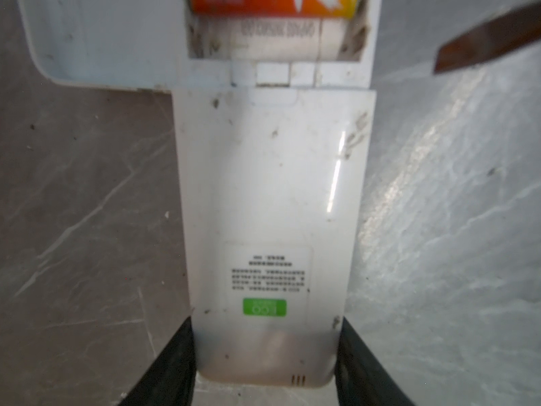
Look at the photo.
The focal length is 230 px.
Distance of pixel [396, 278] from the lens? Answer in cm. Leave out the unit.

9.5

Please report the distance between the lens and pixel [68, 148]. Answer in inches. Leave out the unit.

3.9

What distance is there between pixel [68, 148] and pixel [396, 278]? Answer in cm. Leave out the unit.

15.2

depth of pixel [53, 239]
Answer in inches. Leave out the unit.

4.6

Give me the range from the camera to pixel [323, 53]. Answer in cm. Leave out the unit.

6.5

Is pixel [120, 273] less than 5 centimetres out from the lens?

No.

